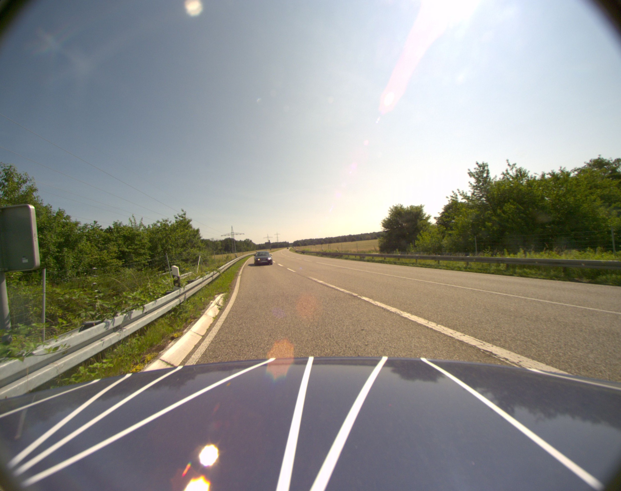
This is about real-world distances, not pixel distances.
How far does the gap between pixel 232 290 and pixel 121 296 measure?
148 inches

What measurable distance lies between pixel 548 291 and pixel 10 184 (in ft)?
64.4

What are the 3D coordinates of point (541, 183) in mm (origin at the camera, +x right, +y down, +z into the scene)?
(16492, -4658, 15672)

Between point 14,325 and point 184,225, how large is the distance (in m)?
14.7

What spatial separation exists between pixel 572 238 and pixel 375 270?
12208 millimetres

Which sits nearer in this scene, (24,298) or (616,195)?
(24,298)

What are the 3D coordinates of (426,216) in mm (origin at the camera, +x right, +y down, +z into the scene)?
(15910, -4366, 30216)

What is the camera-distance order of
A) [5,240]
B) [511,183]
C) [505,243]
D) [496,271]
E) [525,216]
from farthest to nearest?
1. [511,183]
2. [505,243]
3. [525,216]
4. [496,271]
5. [5,240]

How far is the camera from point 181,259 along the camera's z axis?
20668 millimetres

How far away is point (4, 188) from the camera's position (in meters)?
8.23

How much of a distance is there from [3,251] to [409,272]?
47.9ft

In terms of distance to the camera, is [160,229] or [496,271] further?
[160,229]

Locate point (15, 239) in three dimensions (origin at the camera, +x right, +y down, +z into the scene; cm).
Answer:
(-336, -9, 248)

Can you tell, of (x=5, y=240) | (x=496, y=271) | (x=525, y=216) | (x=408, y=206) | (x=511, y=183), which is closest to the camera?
(x=5, y=240)

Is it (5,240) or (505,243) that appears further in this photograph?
(505,243)

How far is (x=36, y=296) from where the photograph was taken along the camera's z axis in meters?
5.99

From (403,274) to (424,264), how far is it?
3.78 metres

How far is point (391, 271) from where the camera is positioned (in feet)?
47.4

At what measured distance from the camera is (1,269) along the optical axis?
2.50m

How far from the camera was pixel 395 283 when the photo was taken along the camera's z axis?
989cm

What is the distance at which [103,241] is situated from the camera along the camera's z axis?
1072 centimetres

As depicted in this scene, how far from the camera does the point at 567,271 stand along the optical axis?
887 centimetres

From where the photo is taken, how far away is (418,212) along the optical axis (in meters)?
29.2
